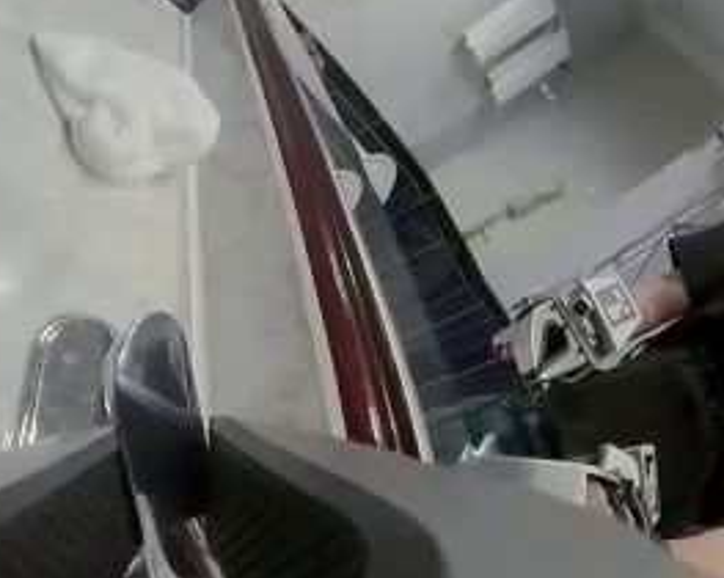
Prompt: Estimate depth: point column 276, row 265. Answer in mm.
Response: 276

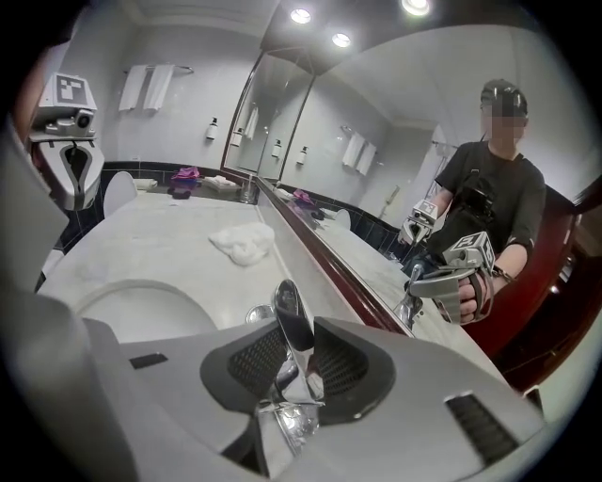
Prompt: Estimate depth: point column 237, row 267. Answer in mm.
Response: 312

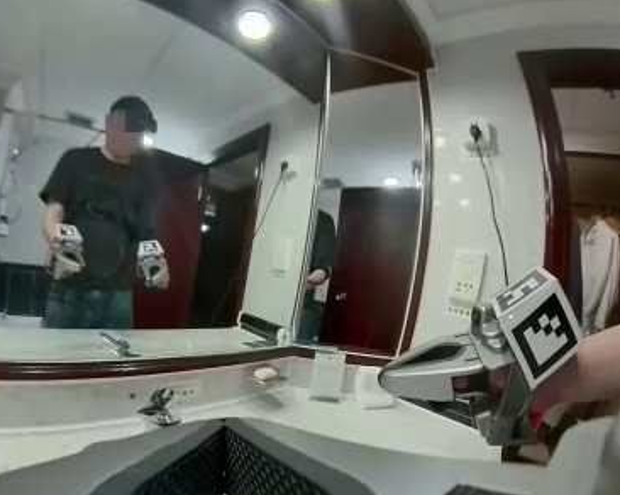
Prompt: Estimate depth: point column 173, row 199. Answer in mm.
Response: 1679

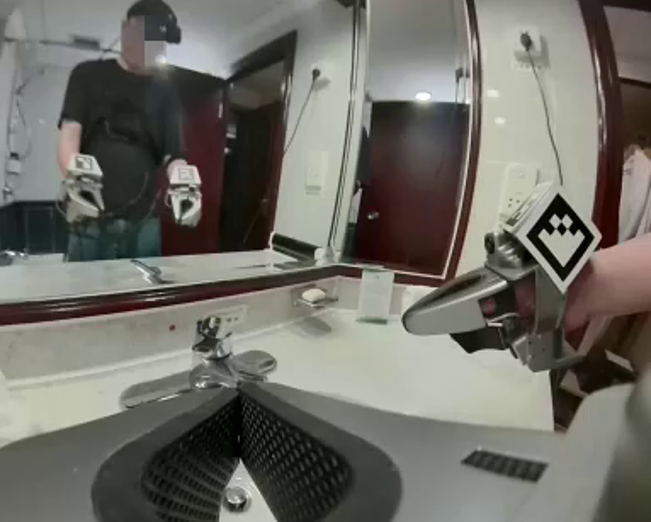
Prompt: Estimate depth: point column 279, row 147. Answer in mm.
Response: 1237

